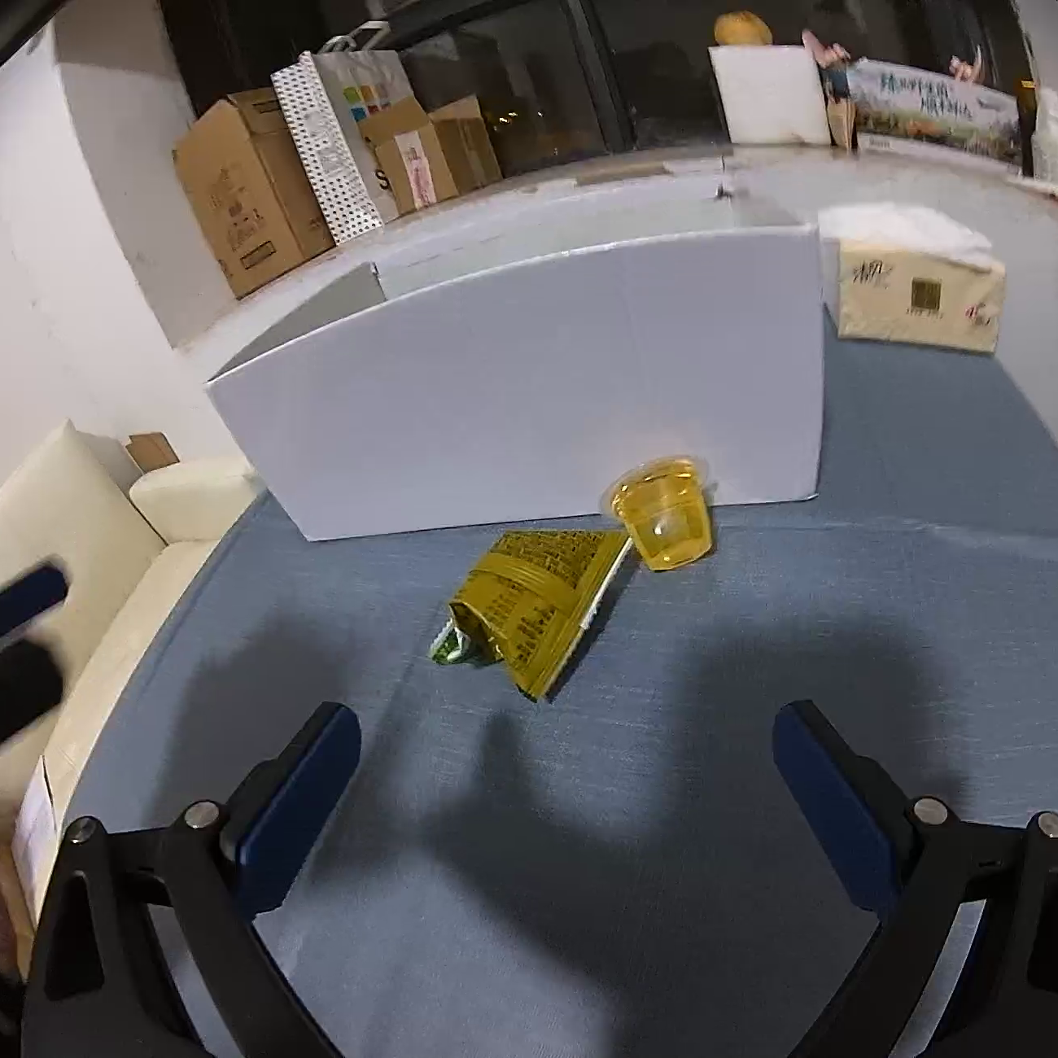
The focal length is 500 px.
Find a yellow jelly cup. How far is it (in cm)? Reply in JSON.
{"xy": [665, 522], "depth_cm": 18.5}
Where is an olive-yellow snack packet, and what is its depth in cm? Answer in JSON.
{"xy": [539, 603], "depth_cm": 17.0}
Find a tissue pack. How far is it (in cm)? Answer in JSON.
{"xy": [921, 286], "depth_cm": 23.5}
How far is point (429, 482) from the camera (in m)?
0.23
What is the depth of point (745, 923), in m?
0.11
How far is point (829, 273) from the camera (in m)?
0.28
